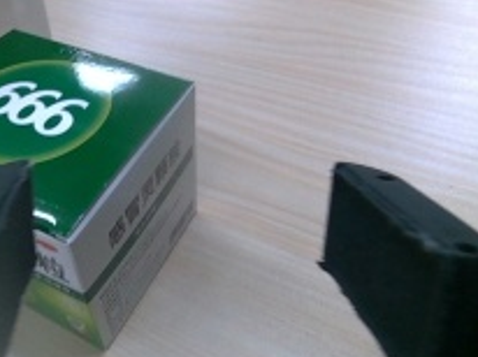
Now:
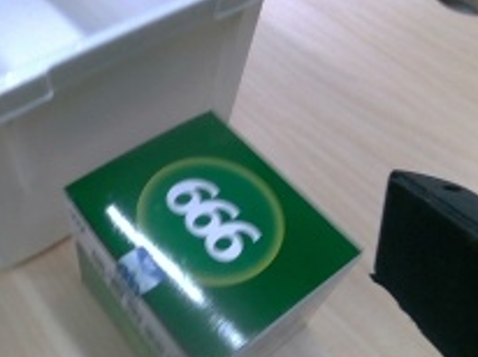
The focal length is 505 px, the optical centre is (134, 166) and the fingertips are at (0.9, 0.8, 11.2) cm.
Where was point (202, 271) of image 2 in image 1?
[36, 150]
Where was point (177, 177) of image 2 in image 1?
out of view
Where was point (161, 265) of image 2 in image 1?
out of view
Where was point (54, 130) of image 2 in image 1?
out of view
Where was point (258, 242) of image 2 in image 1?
[89, 108]
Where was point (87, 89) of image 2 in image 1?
out of view
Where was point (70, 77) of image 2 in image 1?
out of view
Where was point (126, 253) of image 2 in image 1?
out of view
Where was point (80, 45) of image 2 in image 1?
out of view
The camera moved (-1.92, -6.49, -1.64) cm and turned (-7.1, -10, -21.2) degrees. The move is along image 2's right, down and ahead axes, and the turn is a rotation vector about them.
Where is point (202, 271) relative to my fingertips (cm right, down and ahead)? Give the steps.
In image 1: (36, 150)
Lens distortion: small
Without the rotation = (36, 150) rotated by (7.1, 10, 21.2) degrees = (147, 70)
Parallax in y = 70 − 271 = -201 px
Pixels from centre = 70 − 166 = -96 px
Depth = (focal length × move down − pixels from centre × move ahead) / parallax = (505 × (-6.49) − (-96) × (-1.64)) / (-201) = (-3277.45 − 157.44) / (-201) = -3434.89 / (-201) = 17.1 cm
Right of the camera = (x − centre x) × depth / focal length = (202 − 134) × 17.1 / 505 = 2.3 cm
Down from the camera = (y − centre y) × depth / focal length = (271 − 166) × 17.1 / 505 = 3.6 cm
Offset = (right, down, depth) − fingertips = (2.3, 3.6, 17.1) − (0.9, 0.8, 11.2) = (1.4, 2.8, 5.9) cm
Would closing now pinch that exact spot? no
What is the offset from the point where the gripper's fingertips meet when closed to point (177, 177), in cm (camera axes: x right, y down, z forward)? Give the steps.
In image 1: out of view, so can't triangulate
Estimated depth ≈ 19.5 cm
Right of the camera = (x − centre x) × depth / focal length = (177 − 134) × 19.5 / 505 = 1.7 cm
Down from the camera = (y − centre y) × depth / focal length = (177 − 166) × 19.5 / 505 = 0.4 cm
Offset = (right, down, depth) − fingertips = (1.7, 0.4, 19.5) − (0.9, 0.8, 11.2) = (0.8, -0.4, 8.3) cm
Would closing now pinch that exact spot? no
